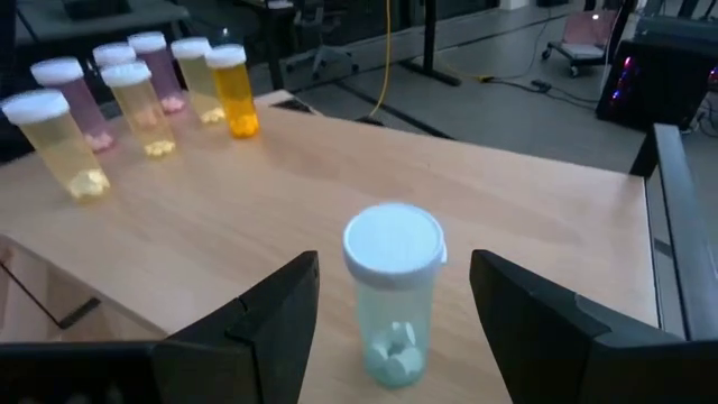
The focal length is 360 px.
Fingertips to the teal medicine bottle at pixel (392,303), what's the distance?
Around 0.016 m, I'd say.
